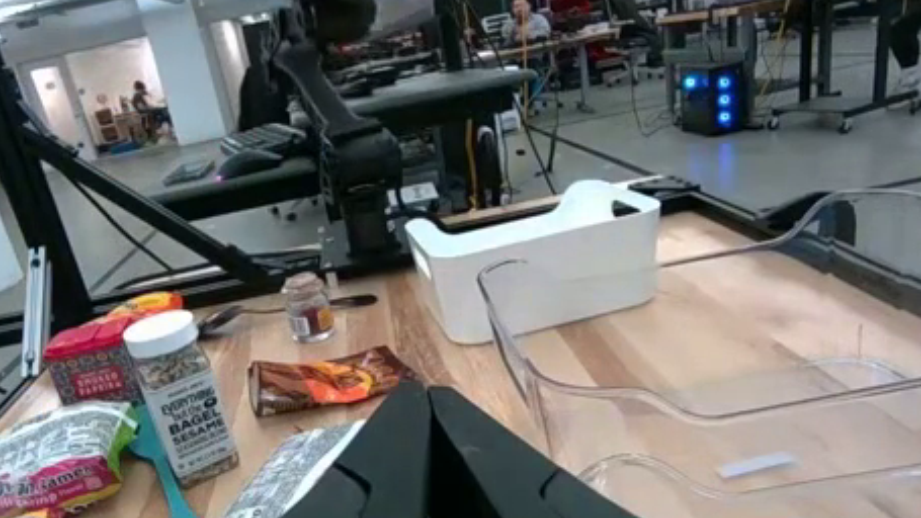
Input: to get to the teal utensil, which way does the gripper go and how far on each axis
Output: left by 161 millimeters, then down by 212 millimeters, then forward by 303 millimeters
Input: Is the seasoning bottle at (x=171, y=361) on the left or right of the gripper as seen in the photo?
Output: left
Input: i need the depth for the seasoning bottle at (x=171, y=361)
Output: 408 millimeters
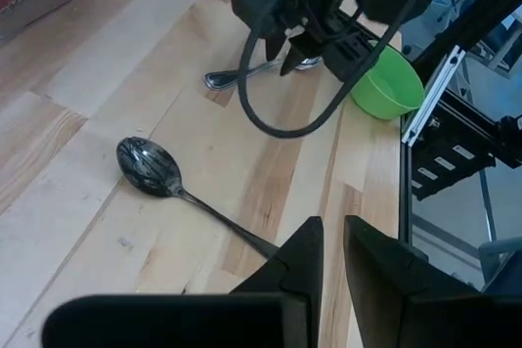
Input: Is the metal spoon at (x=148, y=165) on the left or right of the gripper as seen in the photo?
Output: left
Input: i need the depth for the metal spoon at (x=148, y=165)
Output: 235 millimeters
